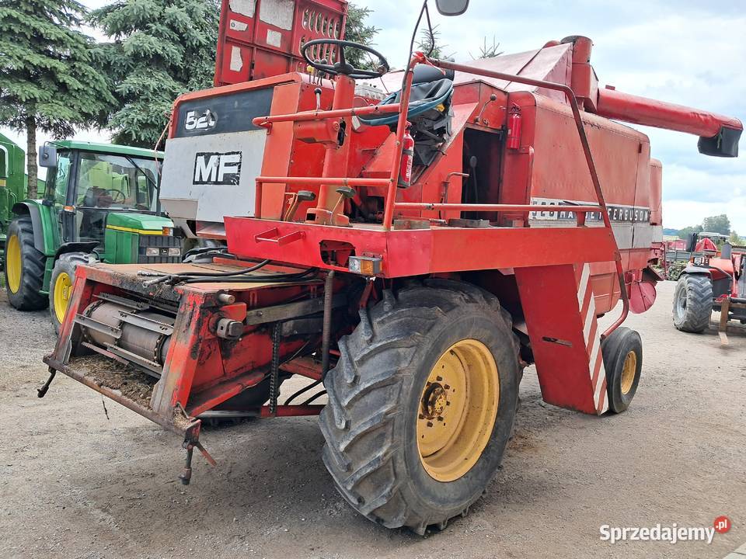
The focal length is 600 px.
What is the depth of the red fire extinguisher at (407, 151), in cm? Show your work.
Opposite edges: (410, 123), (403, 187)
True span ≈ 33.9 cm
Span in pixels = √((410 − 403)² + (187 − 123)²) = 64 px
Distance = focal length × true span ÷ span in pixels = 600 × 33.9 ÷ 64 = 317.8 cm
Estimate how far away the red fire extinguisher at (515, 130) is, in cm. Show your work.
Opposite edges: (515, 105), (512, 150)
True span ≈ 31.4 cm
Span in pixels = √((515 − 512)² + (150 − 105)²) = 45 px
Distance = focal length × true span ÷ span in pixels = 600 × 31.4 ÷ 45 = 418.7 cm
